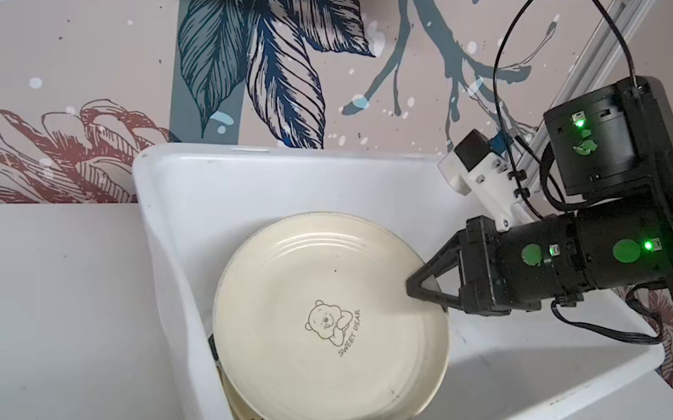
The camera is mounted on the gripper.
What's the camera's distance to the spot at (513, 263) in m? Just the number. 0.331
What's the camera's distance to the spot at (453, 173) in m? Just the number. 0.391
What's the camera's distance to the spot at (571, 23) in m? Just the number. 0.712
